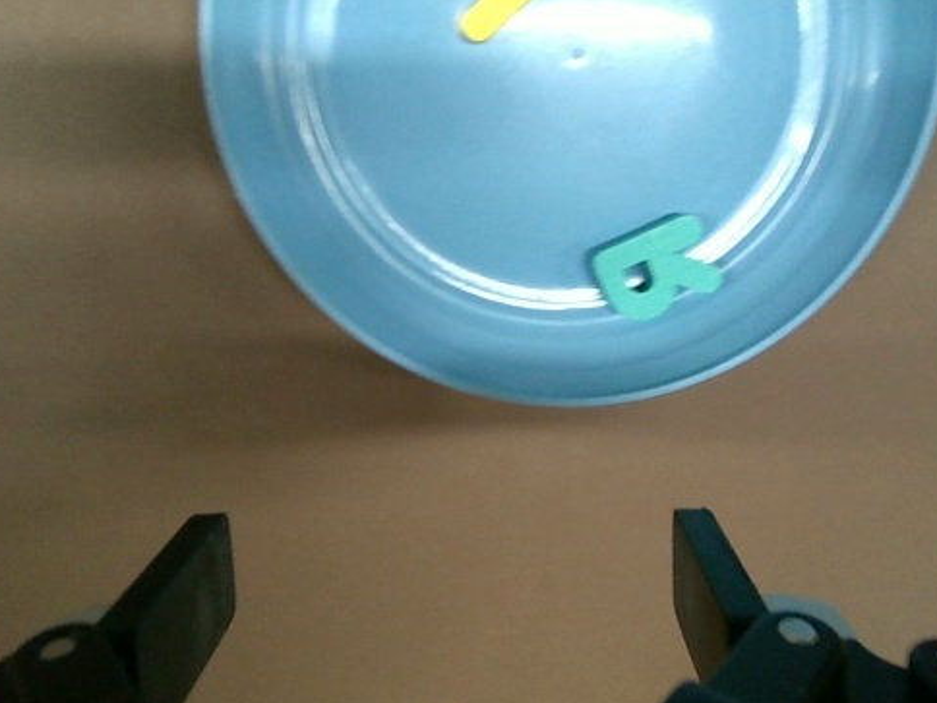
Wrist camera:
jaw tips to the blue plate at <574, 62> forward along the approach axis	6.3 cm.
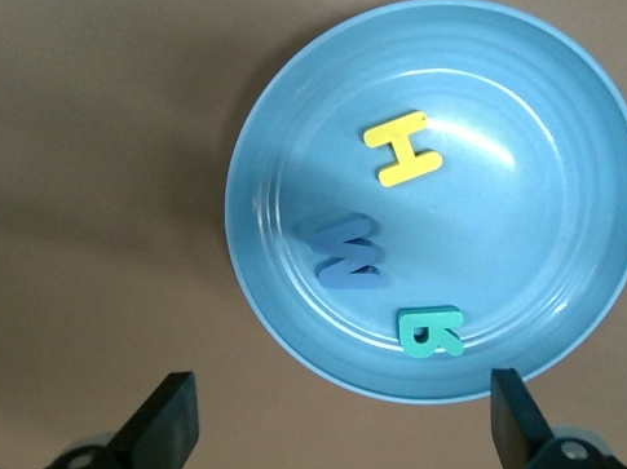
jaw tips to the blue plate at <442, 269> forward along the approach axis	9.8 cm.
